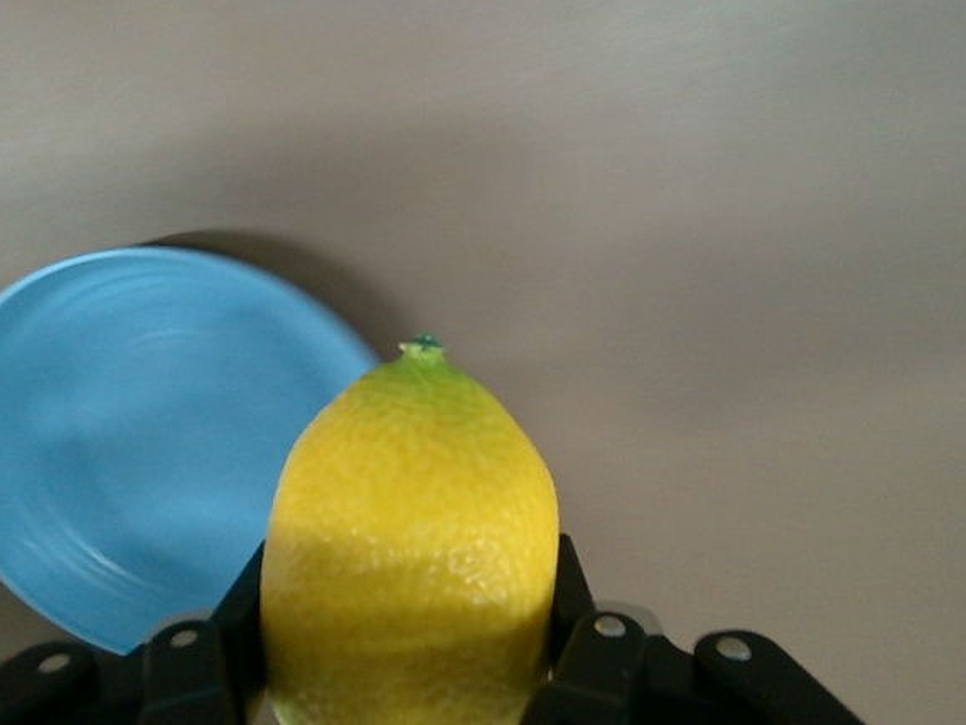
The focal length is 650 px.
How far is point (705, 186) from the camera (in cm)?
25.7
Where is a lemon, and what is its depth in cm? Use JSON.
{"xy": [408, 574], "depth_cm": 10.9}
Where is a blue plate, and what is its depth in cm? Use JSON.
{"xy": [127, 397], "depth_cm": 29.0}
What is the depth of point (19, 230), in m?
0.273
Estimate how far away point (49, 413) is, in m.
0.290
